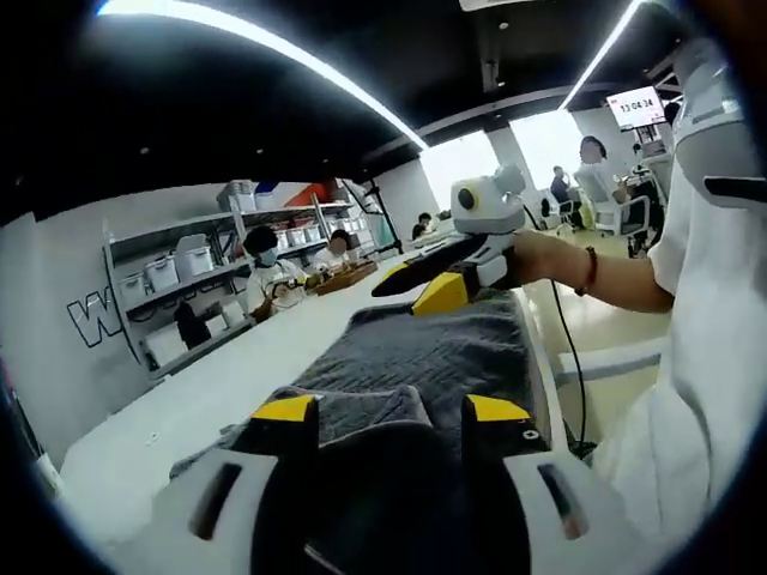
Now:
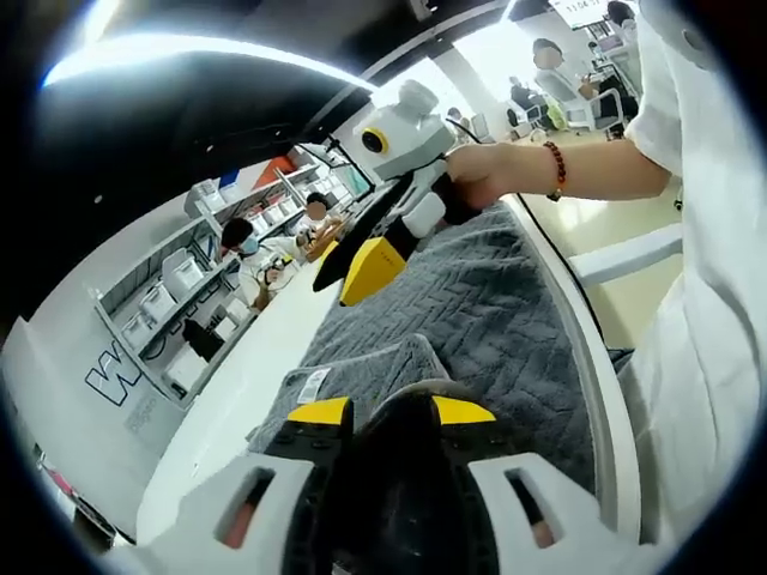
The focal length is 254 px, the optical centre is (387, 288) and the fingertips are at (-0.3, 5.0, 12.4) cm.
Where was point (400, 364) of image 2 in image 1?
[390, 408]
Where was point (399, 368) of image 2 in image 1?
[389, 410]
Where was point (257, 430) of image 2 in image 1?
[233, 427]
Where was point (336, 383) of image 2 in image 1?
[326, 409]
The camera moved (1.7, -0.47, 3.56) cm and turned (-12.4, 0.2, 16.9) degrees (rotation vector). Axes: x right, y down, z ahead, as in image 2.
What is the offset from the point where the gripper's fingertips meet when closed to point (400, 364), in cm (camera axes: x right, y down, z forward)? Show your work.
Same point in image 1: (390, 408)
Lens distortion: too large to triangulate
Depth ≈ 20.2 cm
Right of the camera ≈ 1.1 cm
Down from the camera ≈ 6.3 cm
From the fingertips = (right, down, depth) − fingertips = (1.1, 6.3, 20.2) − (-0.3, 5.0, 12.4) = (1.4, 1.3, 7.8) cm
Between the fingers? no
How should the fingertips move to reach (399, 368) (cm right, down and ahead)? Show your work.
Same point in image 1: (389, 410)
Lens distortion: too large to triangulate
Depth ≈ 19.8 cm
Right of the camera ≈ 1.0 cm
Down from the camera ≈ 6.5 cm
From the fingertips = (right, down, depth) − fingertips = (1.0, 6.5, 19.8) − (-0.3, 5.0, 12.4) = (1.3, 1.5, 7.4) cm
Between the fingers? no
